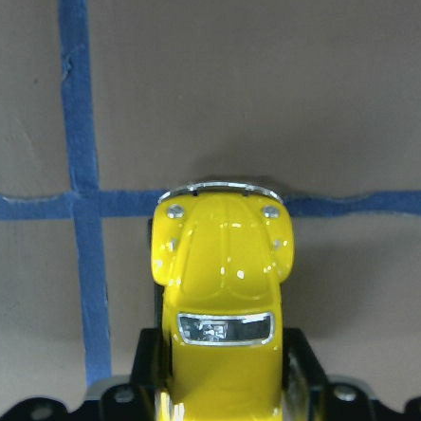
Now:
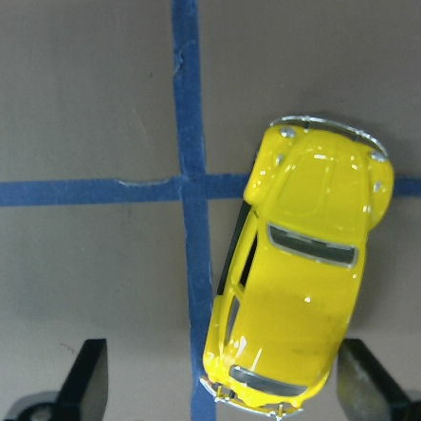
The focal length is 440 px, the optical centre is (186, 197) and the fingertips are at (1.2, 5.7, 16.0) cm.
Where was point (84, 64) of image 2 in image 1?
out of view
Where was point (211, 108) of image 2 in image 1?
[104, 120]
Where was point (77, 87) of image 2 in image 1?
out of view
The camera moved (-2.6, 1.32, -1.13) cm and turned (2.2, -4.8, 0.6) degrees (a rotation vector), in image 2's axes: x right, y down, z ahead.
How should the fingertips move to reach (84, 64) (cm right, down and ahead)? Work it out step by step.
Same point in image 1: out of view, so can't triangulate
Depth by eye ≈ 17.1 cm
Right of the camera = (x - centre x) × depth / focal length = (84 - 186) × 17.1 / 440 = -4.0 cm
Down from the camera = (y - centre y) × depth / focal length = (64 - 197) × 17.1 / 440 = -5.2 cm
From the fingertips = (right, down, depth) - fingertips = (-4.0, -5.2, 17.1) - (1.2, 5.7, 16.0) = (-5.2, -10.9, 1.1) cm
Between the fingers? no
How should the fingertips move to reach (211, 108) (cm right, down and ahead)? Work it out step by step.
Same point in image 1: (104, 120)
Lens distortion: small
Corrected for the turn = (104, 120) rotated by (-2.2, 4.8, -0.6) degrees = (141, 139)
Parallax in x = 141 - 211 = -70 px
Pixels from centre = 141 - 186 = -45 px
Depth = (focal length × move right - pixels from centre × move ahead) / parallax = (440 × (-2.6) - (-45) × (-1.13)) / (-70) = (-1144 - 50.85) / (-70) = -1194.85 / (-70) = 17.1 cm
Right of the camera = (x - centre x) × depth / focal length = (211 - 186) × 17.1 / 440 = 1.0 cm
Down from the camera = (y - centre y) × depth / focal length = (108 - 197) × 17.1 / 440 = -3.5 cm
From the fingertips = (right, down, depth) - fingertips = (1.0, -3.5, 17.1) - (1.2, 5.7, 16.0) = (-0.2, -9.2, 1.1) cm
Between the fingers? no
